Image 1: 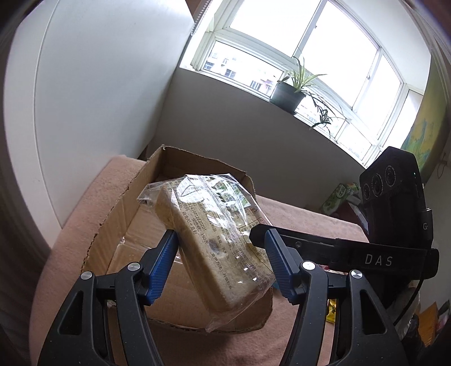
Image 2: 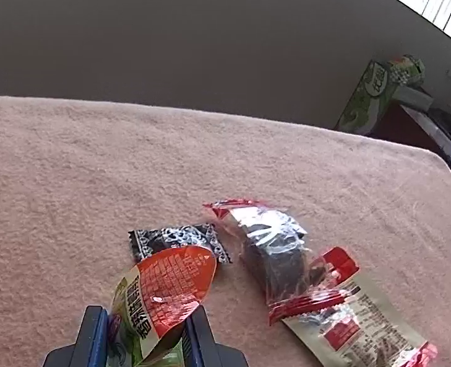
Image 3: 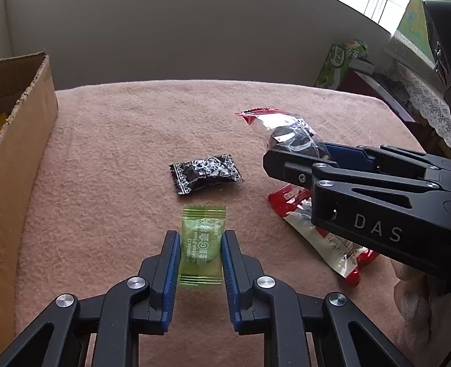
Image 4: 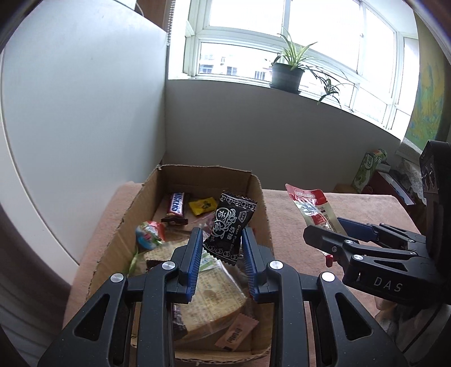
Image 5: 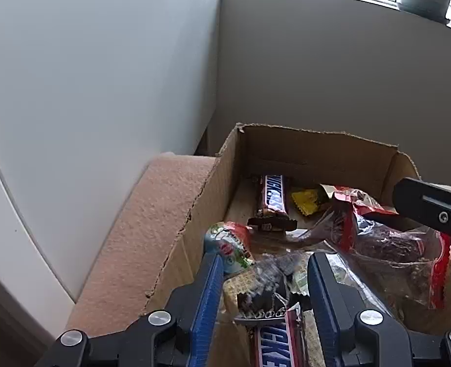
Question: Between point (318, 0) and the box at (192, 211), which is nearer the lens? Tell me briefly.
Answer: The box at (192, 211), I think.

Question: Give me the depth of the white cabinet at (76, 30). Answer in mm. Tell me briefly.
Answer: About 170 millimetres.

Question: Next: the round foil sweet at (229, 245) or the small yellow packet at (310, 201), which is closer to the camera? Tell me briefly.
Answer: The round foil sweet, I think.

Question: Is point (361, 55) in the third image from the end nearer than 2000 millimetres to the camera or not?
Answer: yes

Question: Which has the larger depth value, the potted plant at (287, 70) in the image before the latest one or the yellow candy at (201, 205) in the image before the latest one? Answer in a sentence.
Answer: The more distant is the potted plant.

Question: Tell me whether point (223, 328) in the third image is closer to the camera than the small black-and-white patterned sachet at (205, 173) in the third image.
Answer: yes

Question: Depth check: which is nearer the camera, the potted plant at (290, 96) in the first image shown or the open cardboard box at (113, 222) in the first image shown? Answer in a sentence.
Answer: The closer one is the open cardboard box.

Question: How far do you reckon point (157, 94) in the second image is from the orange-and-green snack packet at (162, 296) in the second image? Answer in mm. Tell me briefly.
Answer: Close to 720 millimetres.

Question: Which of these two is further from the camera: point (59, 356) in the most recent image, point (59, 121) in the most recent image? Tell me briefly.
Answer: Farther: point (59, 121) in the most recent image

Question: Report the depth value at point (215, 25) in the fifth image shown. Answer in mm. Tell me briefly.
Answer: Maybe 585 millimetres.

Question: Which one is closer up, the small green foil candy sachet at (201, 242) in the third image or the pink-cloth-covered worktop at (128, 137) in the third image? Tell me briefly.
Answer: Should be the small green foil candy sachet.

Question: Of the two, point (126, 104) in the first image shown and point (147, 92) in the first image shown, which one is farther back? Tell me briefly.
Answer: Looks like point (147, 92) in the first image shown.

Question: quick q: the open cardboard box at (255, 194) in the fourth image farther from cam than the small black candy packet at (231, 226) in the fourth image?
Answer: yes

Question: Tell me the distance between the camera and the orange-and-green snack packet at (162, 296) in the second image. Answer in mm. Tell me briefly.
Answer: About 100 millimetres.

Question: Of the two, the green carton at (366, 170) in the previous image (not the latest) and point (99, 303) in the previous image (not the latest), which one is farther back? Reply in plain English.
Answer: The green carton at (366, 170) in the previous image (not the latest), by depth.

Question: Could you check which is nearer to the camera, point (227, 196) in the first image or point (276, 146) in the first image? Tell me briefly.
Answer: Closer: point (227, 196) in the first image

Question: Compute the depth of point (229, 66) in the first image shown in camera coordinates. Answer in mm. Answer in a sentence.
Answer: The depth is 1170 millimetres.

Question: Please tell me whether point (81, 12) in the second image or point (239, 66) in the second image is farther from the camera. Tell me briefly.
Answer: Probably point (239, 66) in the second image.

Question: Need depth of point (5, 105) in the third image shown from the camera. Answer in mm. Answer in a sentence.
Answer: That's 148 millimetres.

